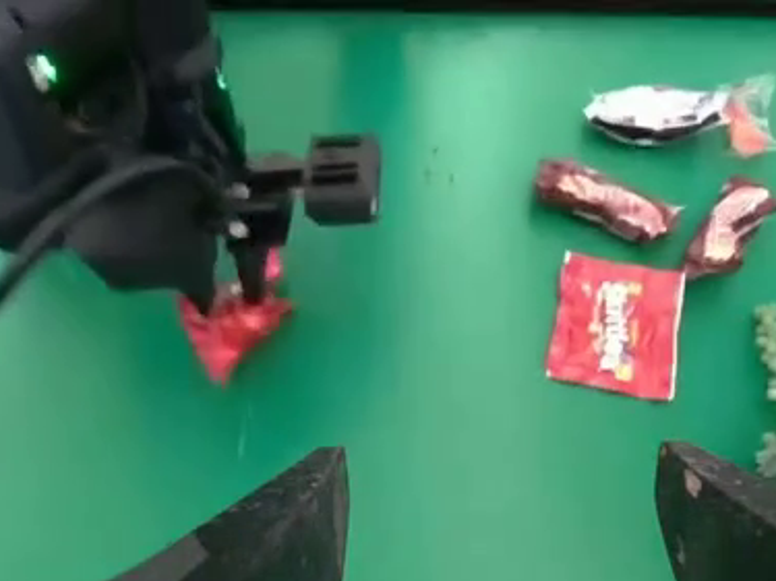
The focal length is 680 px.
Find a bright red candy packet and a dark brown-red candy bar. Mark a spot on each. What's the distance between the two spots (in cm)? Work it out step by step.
Bright red candy packet: at (623, 298), depth ≈ 40.3 cm
Dark brown-red candy bar: at (572, 187), depth ≈ 42.7 cm
Gap in the image plane ≈ 7.7 cm
Depth gap = 42.7 - 40.3 = 2.4 cm
Total distance = sqrt(gap in the image plane^2 + depth gap^2) = sqrt(7.7^2 + 2.4^2) = 8.1 cm
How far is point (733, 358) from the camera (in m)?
0.40
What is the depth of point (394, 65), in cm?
51.0
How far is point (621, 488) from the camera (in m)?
0.36
